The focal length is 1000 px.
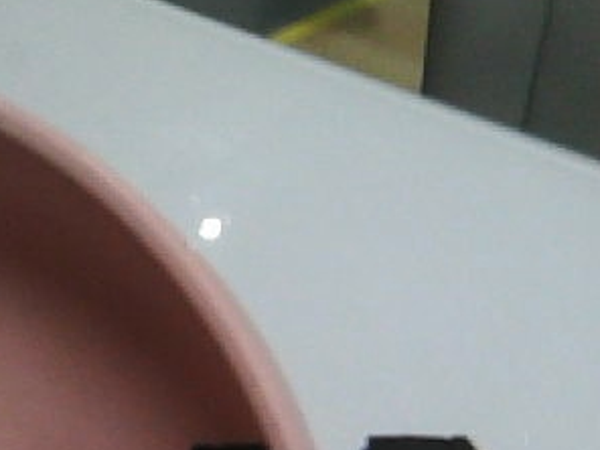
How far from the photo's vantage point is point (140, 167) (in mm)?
600

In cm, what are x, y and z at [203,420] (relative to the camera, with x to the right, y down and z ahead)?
(-1.3, 2.7, 13.6)

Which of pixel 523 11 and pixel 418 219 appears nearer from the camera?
pixel 418 219

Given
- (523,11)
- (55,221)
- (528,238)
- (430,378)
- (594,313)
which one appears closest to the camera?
(55,221)

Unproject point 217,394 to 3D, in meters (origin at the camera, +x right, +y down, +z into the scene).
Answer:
(-0.011, 0.022, 0.130)

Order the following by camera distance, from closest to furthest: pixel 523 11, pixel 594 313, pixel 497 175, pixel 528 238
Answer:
pixel 594 313
pixel 528 238
pixel 497 175
pixel 523 11

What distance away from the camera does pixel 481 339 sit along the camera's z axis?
19.28 inches

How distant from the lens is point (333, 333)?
1.586ft

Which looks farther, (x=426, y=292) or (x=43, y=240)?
(x=426, y=292)

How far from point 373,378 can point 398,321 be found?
0.046 meters

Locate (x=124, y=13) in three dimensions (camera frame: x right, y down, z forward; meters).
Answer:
(-0.137, -0.166, 0.788)

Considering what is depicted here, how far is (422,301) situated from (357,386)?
79 millimetres

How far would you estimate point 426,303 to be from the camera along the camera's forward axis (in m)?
0.511

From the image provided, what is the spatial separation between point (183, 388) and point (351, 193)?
0.463m

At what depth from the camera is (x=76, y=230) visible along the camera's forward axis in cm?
12.9

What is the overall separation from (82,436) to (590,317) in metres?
0.407

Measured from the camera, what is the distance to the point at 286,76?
72.0 centimetres

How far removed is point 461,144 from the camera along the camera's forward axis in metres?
0.656

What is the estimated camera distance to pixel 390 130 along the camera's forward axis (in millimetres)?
666

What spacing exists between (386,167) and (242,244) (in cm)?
12.8

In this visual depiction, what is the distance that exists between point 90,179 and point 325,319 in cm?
38.9

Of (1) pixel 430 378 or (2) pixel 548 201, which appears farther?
(2) pixel 548 201

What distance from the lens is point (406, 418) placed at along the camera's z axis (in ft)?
1.435
